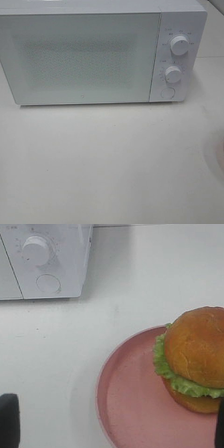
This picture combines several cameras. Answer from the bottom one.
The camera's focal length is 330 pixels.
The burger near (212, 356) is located 9.1 inches from the end effector's fingertips.
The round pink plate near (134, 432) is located 10.5 inches from the end effector's fingertips.
